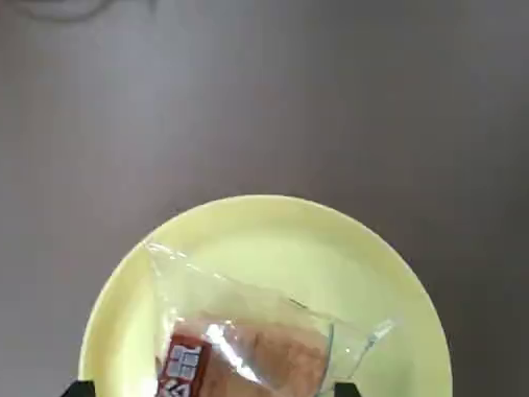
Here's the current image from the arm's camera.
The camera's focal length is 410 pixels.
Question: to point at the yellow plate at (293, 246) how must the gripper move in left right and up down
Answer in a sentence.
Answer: Correction is 3.7 centimetres to the right and 4.7 centimetres up.

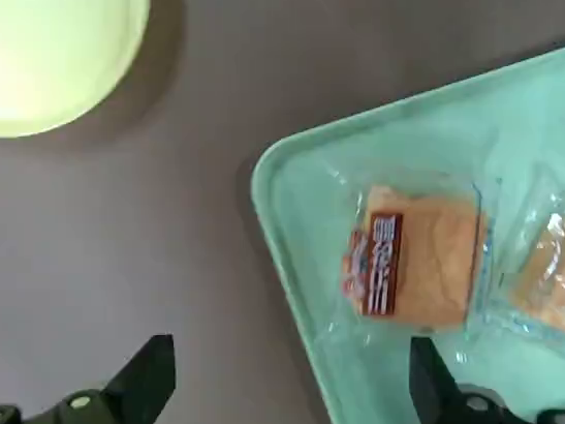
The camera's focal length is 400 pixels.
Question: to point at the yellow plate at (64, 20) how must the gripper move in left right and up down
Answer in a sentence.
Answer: Correction is 15.0 centimetres to the left and 15.7 centimetres up.

